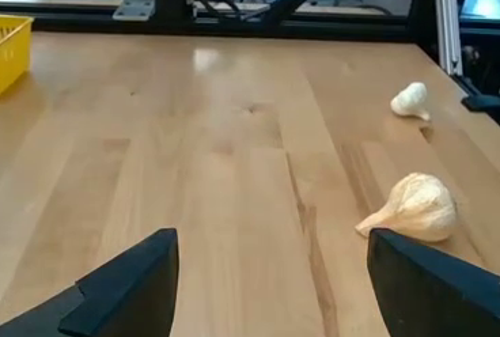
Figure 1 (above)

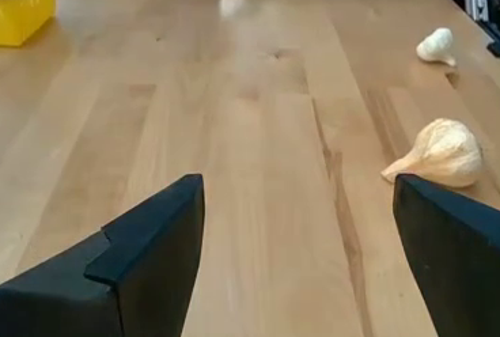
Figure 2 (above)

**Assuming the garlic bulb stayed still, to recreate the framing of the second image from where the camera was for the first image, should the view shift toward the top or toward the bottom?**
Toward the bottom

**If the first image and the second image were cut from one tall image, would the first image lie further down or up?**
Up

